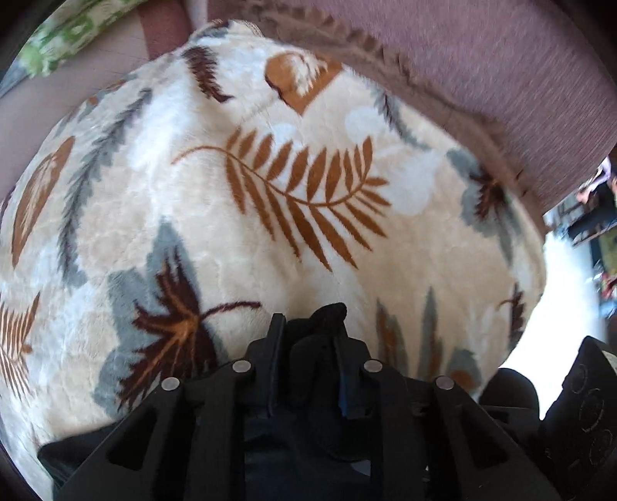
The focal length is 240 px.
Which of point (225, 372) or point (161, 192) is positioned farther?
point (161, 192)

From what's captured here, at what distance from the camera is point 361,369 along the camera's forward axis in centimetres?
7.6

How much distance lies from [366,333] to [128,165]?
235mm

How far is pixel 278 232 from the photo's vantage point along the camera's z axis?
150 millimetres

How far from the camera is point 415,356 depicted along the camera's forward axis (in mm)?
145

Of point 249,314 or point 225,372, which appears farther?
point 249,314

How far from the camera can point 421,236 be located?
179 millimetres

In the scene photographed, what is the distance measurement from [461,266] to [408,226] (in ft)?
0.201

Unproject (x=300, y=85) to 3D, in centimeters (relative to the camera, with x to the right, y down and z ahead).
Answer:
(-0.7, -20.2, 22.2)

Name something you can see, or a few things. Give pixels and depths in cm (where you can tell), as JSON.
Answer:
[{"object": "mauve sofa", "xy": [501, 77]}, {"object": "pants", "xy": [328, 320], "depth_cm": 11.4}, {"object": "fringed brown throw", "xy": [383, 53]}]

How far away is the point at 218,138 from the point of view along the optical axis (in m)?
0.157

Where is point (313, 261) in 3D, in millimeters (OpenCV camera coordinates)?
(4, 2, 155)

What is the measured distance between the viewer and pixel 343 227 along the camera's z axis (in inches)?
6.70

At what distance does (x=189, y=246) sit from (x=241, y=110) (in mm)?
151

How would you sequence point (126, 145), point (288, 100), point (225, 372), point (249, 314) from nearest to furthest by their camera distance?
point (225, 372)
point (249, 314)
point (126, 145)
point (288, 100)

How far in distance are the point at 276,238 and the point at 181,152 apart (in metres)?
0.096

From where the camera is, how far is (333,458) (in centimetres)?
8.6

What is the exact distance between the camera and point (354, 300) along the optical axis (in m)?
0.153
